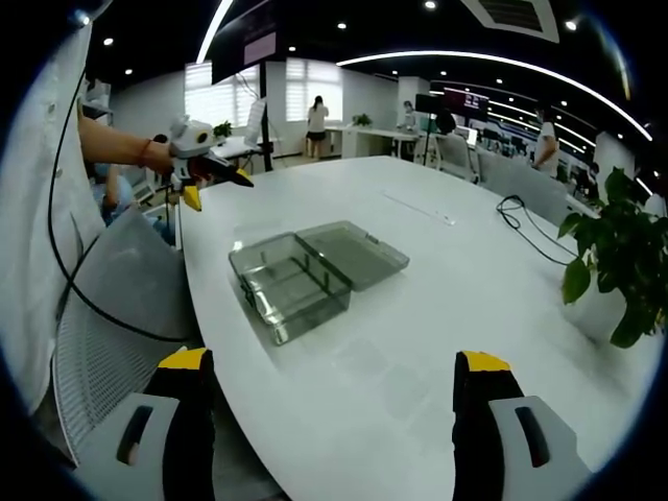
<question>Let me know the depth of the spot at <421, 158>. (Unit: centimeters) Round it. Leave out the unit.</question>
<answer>373</answer>
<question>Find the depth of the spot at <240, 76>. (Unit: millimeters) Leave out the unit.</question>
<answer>3212</answer>
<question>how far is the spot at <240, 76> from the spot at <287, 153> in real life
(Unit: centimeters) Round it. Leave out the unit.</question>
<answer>226</answer>
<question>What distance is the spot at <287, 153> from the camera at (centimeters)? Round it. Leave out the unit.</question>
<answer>476</answer>
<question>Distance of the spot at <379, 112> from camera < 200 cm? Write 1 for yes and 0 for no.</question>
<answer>0</answer>
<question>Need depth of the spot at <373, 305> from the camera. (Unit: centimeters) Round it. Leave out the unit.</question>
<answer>29</answer>
